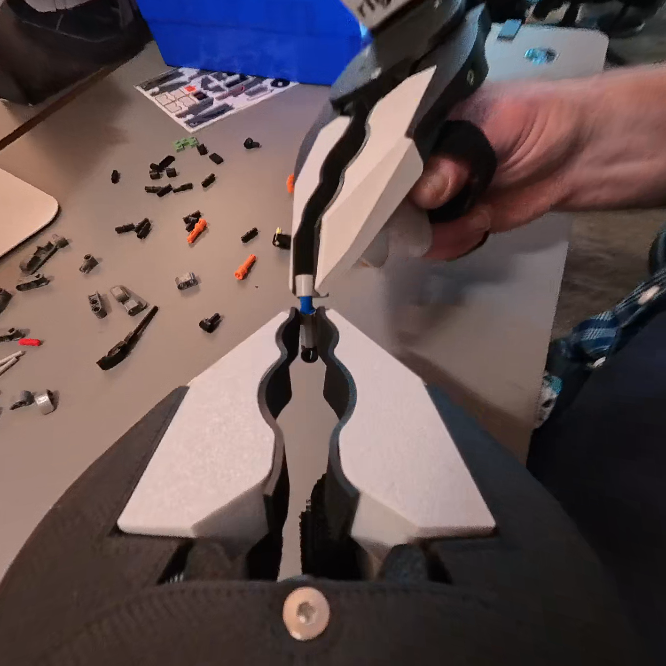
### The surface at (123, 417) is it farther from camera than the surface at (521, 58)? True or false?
False

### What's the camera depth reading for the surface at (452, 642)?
Approx. 4.6 centimetres

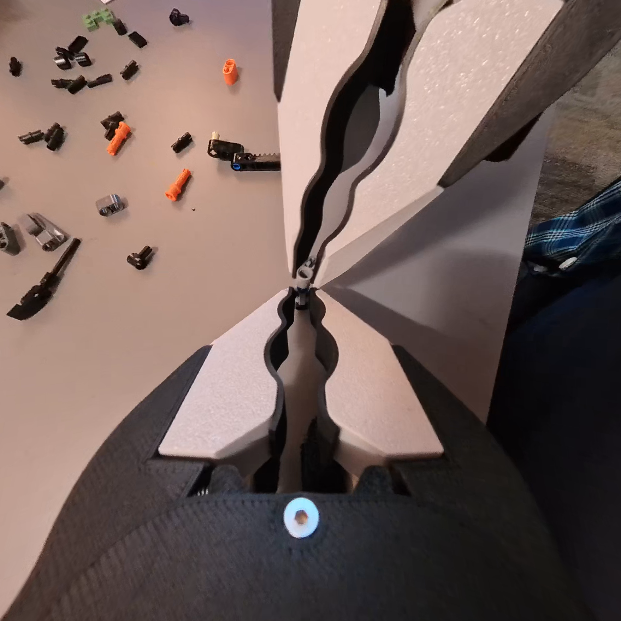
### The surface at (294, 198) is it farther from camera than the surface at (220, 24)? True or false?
False

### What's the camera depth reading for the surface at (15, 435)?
Approx. 14.5 centimetres

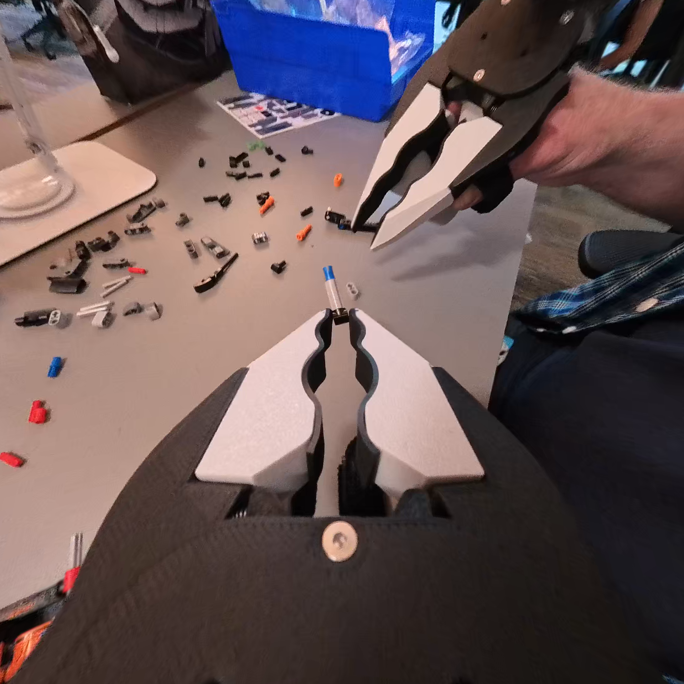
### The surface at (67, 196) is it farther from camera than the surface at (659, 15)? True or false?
False

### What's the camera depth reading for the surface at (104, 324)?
Approx. 24.0 centimetres

